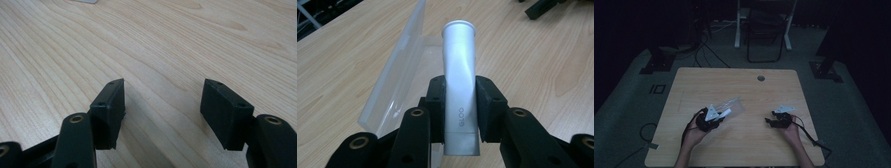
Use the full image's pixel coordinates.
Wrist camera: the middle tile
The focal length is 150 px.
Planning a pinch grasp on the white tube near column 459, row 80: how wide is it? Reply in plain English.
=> 1.8 cm or so.
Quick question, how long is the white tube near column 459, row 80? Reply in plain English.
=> 9.2 cm.
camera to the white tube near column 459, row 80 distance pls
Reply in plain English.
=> Approximately 9.6 cm.
